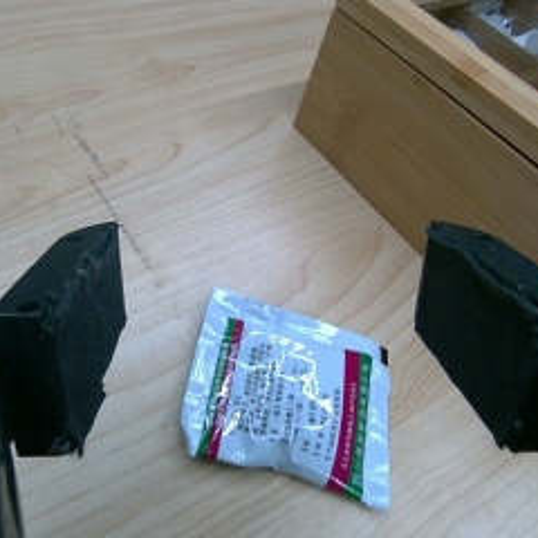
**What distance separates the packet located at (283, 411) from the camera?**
It's about 177 mm away.

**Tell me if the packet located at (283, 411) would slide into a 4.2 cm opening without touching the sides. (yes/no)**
No.

